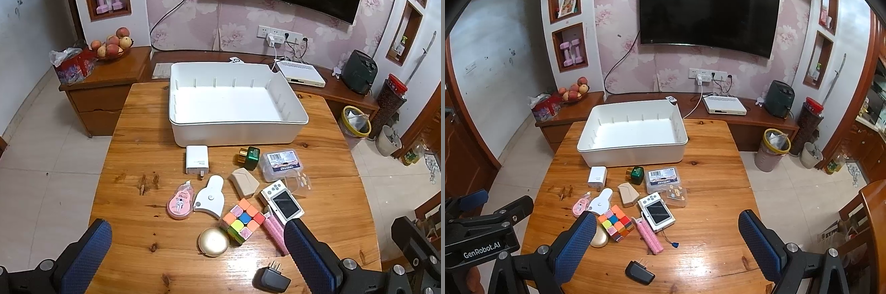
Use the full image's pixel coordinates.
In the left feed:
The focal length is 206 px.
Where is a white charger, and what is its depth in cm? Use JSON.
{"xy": [196, 159], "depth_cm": 41.2}
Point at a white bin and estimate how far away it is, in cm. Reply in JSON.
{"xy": [236, 135], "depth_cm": 42.8}
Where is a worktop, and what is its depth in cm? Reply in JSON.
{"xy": [135, 269], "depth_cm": 31.4}
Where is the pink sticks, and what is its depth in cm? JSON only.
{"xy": [276, 232], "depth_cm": 33.4}
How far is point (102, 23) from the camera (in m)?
0.977
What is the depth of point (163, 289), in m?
0.296
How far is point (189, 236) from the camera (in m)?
0.351
